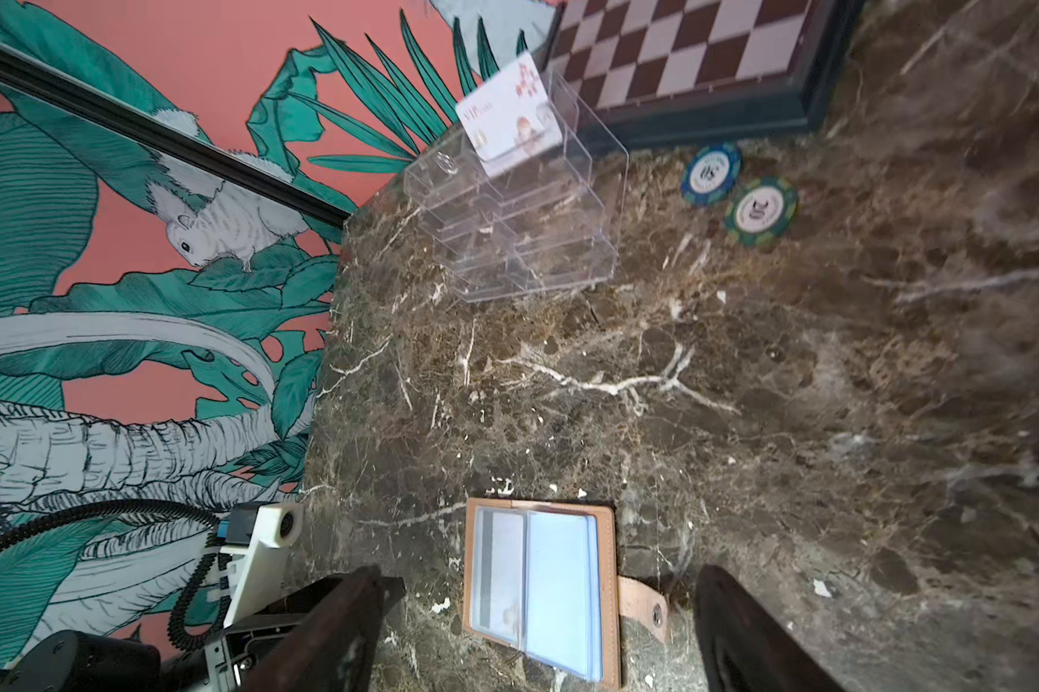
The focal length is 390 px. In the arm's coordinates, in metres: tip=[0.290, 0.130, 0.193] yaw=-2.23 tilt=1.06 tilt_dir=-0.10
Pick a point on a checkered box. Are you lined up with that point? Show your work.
Checkered box: at (676, 54)
Going straight down, the gripper lands at: (752, 550)
Offset right in the picture ≈ 0.023 m, after correcting for the viewing angle (in raw pixels, the point is left of the landing spot)
Offset up in the picture ≈ 0.291 m
Picture right, in the arm's axes = (cos(yaw), sin(yaw)) = (cos(-2.23), sin(-2.23)) = (-0.612, -0.790)
Picture up, in the arm's axes = (-sin(yaw), cos(yaw)) = (0.790, -0.612)
Move = offset right × picture right + offset up × picture up = 0.023 × (-0.612, -0.790) + 0.291 × (0.790, -0.612) = (0.216, -0.196) m
Goal = tip + move = (0.290, 0.130) + (0.216, -0.196) = (0.506, -0.066) m
Distance to move = √(0.216² + (-0.196)²) = 0.292 m
Lined up (within 0.02 m)? 0.292 ≥ 0.02, so no
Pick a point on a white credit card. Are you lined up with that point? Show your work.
White credit card: at (498, 564)
Going straight down, the gripper lands at: (752, 550)
Offset right in the picture ≈ -0.198 m
Offset up in the picture ≈ -0.016 m
Picture right, in the arm's axes = (cos(yaw), sin(yaw)) = (cos(-2.23), sin(-2.23)) = (-0.612, -0.790)
Picture up, in the arm's axes = (-sin(yaw), cos(yaw)) = (0.790, -0.612)
Move = offset right × picture right + offset up × picture up = -0.198 × (-0.612, -0.790) + (-0.016) × (0.790, -0.612) = (0.109, 0.166) m
Goal = tip + move = (0.290, 0.130) + (0.109, 0.166) = (0.399, 0.296) m
Distance to move = √(0.109² + 0.166²) = 0.199 m
Lined up (within 0.02 m)? 0.199 ≥ 0.02, so no
